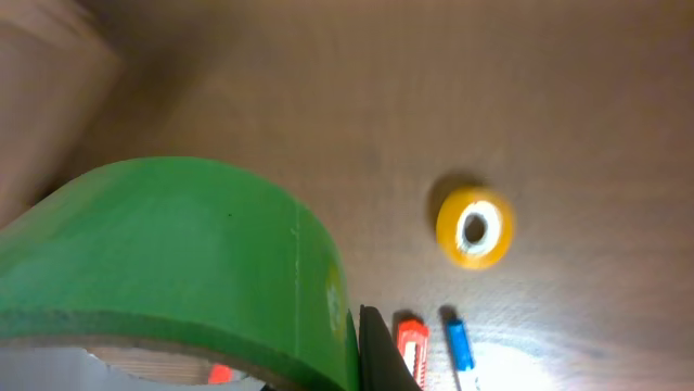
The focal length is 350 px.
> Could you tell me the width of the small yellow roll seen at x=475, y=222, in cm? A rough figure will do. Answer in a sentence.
The small yellow roll seen at x=475, y=222 measures 6 cm across.
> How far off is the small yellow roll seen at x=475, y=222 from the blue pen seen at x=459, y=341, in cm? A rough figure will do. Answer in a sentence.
A straight line from the blue pen seen at x=459, y=341 to the small yellow roll seen at x=475, y=222 would be 9 cm long.
